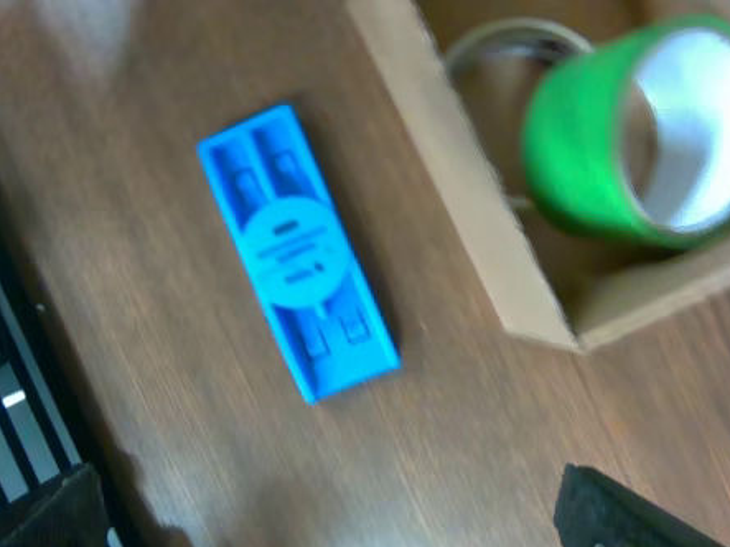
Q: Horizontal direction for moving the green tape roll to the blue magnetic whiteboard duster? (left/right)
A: left
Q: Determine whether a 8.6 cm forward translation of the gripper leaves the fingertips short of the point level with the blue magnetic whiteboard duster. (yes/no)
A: yes
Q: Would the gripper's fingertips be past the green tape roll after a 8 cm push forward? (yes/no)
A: no
